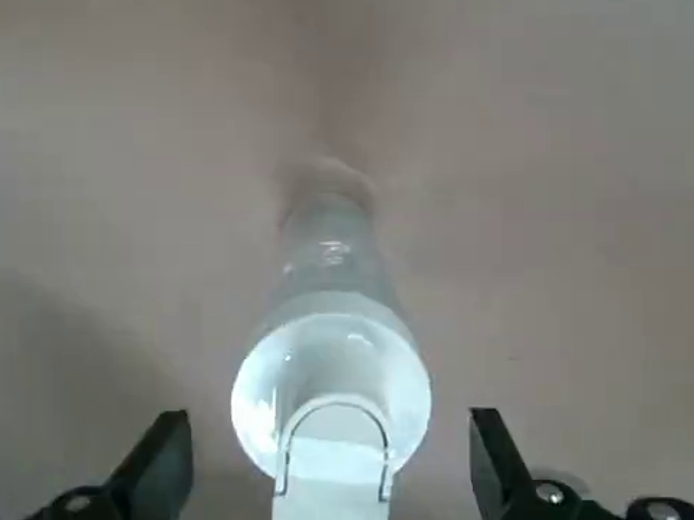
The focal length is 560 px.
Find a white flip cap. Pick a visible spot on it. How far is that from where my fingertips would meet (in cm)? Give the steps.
Where the fingertips would meet: at (334, 418), depth: about 15.6 cm
White flip cap: at (329, 516), depth: about 13.4 cm
Ahead = object depth - fingertip depth = 13.4 - 15.6 = -2.2 cm
Right of the fingertips: about 0.0 cm
Down from the fingertips: about 1.6 cm
Distance = sqrt(ahead^2 + right^2 + down^2) = sqrt((-2.2)^2 + 0.0^2 + 1.6^2) = 2.7 cm
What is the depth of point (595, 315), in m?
0.411
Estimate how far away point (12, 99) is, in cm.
34.8
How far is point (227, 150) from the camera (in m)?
0.365
